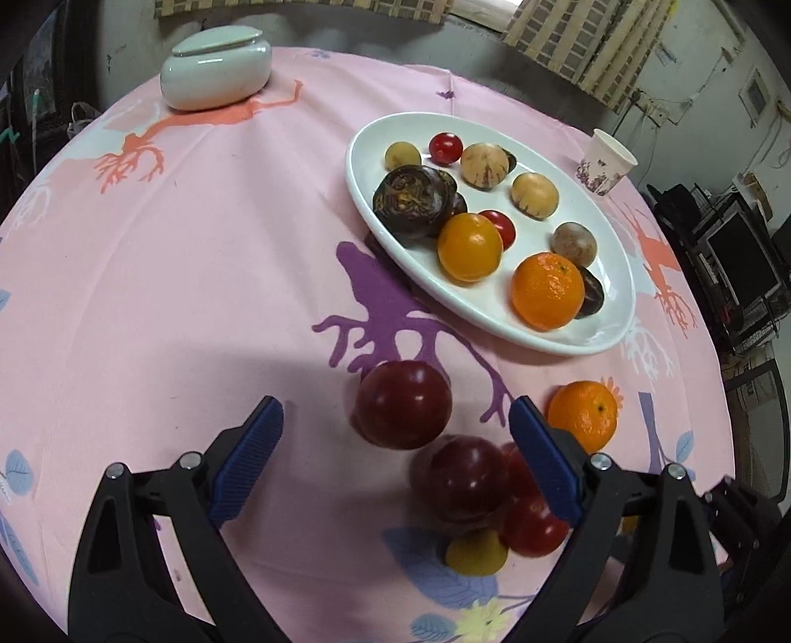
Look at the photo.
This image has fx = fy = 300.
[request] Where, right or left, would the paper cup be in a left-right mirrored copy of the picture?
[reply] Left
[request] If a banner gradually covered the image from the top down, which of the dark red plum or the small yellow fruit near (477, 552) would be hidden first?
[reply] The dark red plum
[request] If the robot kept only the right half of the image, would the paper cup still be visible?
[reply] Yes
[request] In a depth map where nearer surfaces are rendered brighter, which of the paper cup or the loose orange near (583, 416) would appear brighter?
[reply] The loose orange
